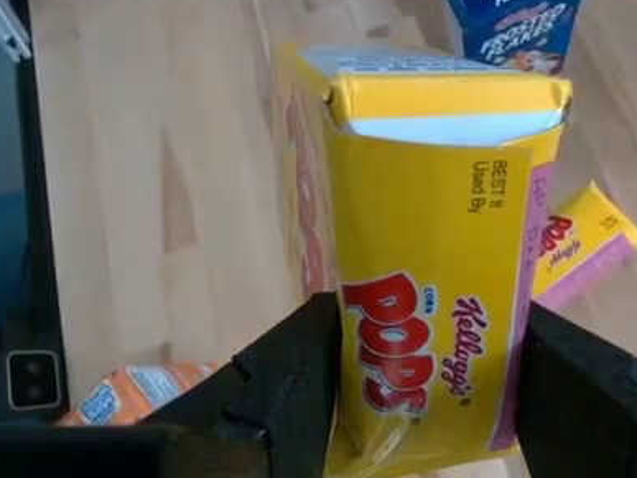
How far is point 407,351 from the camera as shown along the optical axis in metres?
0.083

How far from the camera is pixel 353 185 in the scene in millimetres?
73

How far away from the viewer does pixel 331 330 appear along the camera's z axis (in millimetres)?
91

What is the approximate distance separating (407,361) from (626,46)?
15.91 inches

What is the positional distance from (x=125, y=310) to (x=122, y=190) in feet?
0.347

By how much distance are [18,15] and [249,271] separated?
382mm

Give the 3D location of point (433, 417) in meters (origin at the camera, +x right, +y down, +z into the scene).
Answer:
(0.019, 0.030, 0.089)

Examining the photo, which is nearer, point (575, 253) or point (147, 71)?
point (575, 253)

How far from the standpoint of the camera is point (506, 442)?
0.093 metres

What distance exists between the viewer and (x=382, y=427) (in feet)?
0.293

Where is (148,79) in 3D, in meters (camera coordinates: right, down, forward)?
(-0.154, -0.146, 0.502)

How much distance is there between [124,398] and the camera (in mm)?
301

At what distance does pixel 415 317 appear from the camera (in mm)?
80

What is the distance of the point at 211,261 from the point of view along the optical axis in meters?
0.443

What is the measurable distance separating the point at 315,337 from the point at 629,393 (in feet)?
0.147

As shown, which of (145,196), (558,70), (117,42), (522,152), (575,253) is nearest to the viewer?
(522,152)

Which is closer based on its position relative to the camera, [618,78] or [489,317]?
[489,317]

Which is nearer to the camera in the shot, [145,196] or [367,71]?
[367,71]

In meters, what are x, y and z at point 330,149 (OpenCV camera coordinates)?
(0.002, -0.012, 0.073)

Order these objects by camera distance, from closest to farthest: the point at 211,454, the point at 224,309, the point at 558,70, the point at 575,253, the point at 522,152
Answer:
the point at 211,454 < the point at 522,152 < the point at 575,253 < the point at 558,70 < the point at 224,309

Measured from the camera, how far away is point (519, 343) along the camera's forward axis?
0.274 ft

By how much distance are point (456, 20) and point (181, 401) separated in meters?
0.288

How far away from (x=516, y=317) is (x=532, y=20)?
278 mm
